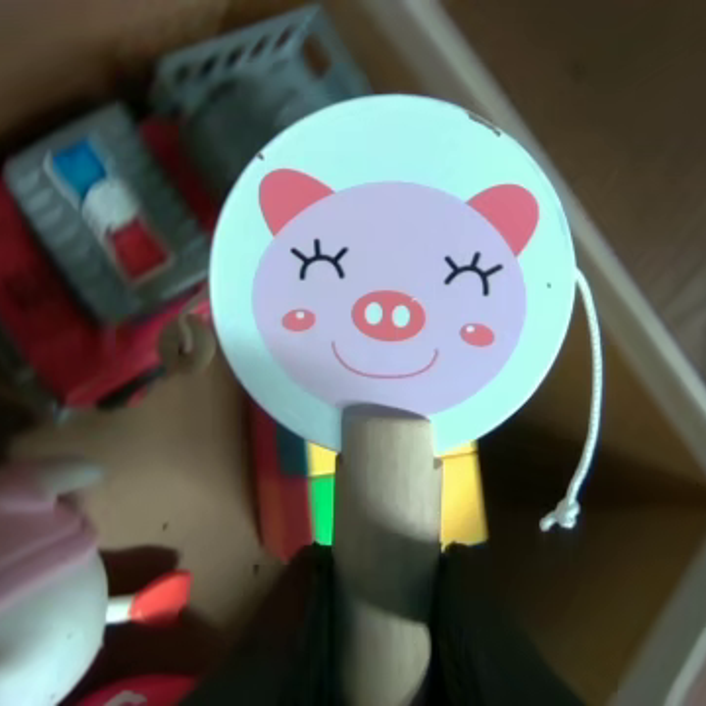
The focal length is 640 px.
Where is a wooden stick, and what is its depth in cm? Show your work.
Location: (387, 548)
Edge pixels: (333, 555), (439, 558)
Apparent span = √((439 - 333)² + (558 - 555)²) = 106 px
Actual span ≈ 1.4 cm
Depth = focal length × actual span / apparent span = 640 × 1.4 / 106 = 8.5 cm
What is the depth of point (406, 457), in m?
0.09
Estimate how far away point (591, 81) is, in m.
0.29
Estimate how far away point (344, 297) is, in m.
0.08
